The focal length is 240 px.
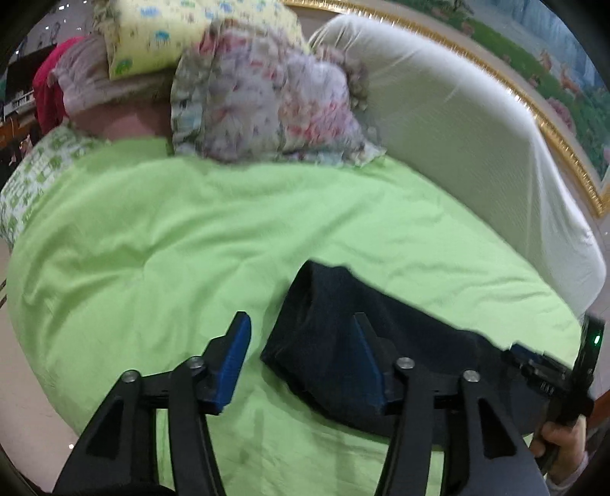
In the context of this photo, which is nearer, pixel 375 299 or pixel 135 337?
pixel 135 337

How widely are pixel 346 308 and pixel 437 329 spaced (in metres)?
0.120

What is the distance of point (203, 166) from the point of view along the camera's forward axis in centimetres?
32.2

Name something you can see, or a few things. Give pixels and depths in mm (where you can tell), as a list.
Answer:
- floral pillow [266,102]: 335 mm
- white padded headboard [476,133]: 399 mm
- yellow pillow [164,34]
- green bedsheet [190,237]: 252 mm
- dark navy pants [327,343]: 193 mm

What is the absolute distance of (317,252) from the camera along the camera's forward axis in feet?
0.942

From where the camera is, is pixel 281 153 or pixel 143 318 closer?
pixel 143 318

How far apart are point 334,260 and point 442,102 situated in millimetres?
520

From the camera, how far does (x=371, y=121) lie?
0.539m

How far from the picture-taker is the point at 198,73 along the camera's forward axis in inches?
10.33

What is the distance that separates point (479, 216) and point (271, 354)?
2.048 ft

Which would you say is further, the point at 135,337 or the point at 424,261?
the point at 424,261

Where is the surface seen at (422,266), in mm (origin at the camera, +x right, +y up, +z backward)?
(187, -17, -330)

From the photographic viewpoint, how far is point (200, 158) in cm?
33.6

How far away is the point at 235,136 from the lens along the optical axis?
1.103 feet

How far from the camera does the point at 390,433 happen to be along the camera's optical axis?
15.4cm

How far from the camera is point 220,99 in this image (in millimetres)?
300

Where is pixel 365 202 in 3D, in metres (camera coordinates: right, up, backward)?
(0.115, 0.095, -0.405)

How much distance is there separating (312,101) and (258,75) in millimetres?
116
